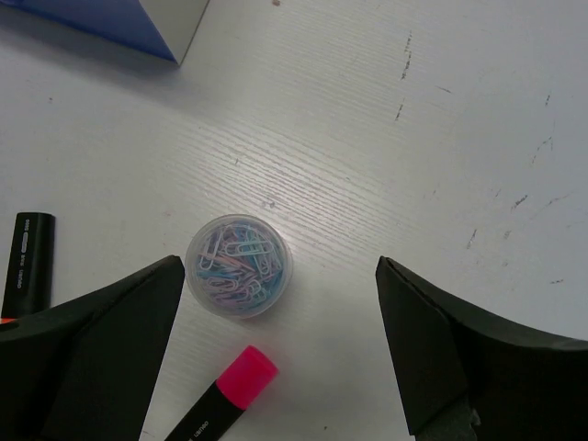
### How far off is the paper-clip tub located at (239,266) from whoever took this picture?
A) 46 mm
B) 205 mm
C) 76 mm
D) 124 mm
B

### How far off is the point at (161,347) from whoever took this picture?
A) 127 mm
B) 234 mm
A

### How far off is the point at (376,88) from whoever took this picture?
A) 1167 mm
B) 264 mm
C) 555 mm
B

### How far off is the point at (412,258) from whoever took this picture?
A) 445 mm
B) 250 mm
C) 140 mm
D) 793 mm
B

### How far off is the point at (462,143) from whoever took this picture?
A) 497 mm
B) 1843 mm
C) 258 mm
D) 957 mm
C

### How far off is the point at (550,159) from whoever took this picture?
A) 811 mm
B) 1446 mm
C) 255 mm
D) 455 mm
C

